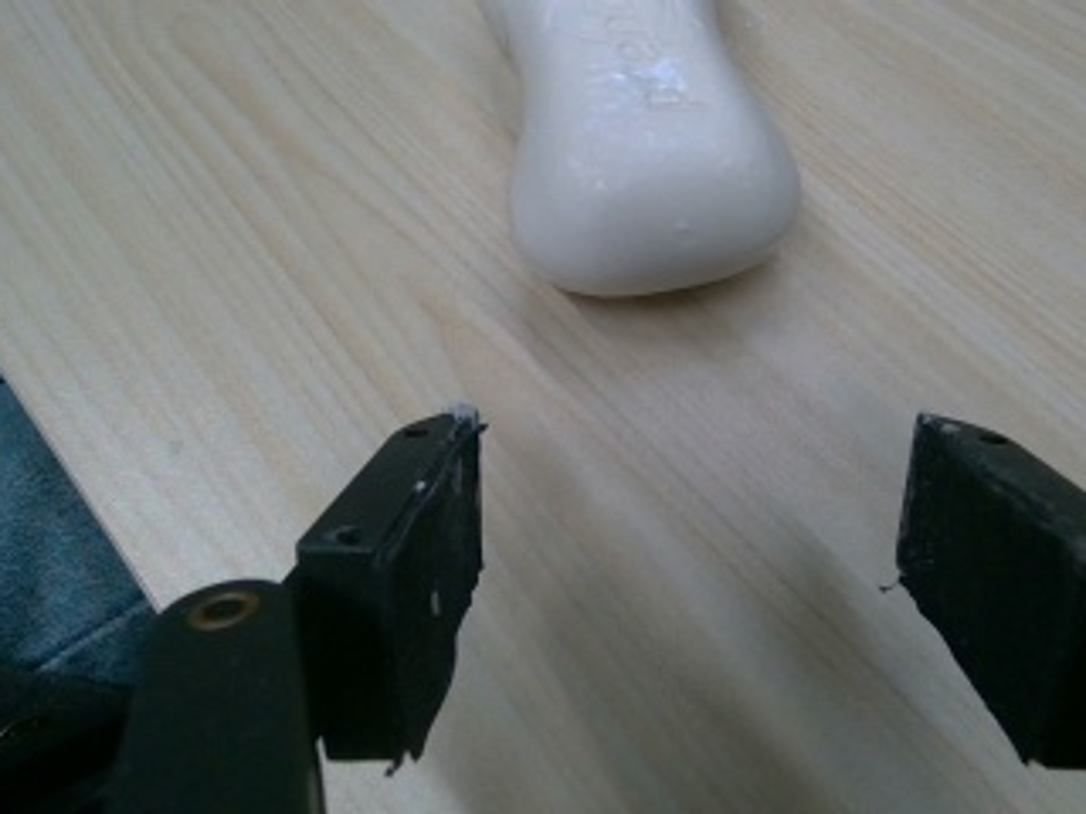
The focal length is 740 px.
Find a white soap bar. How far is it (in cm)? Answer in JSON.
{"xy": [653, 174], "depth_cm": 11.7}
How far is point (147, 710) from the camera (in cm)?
5.3
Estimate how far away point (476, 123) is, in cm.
15.7
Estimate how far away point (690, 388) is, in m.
0.134
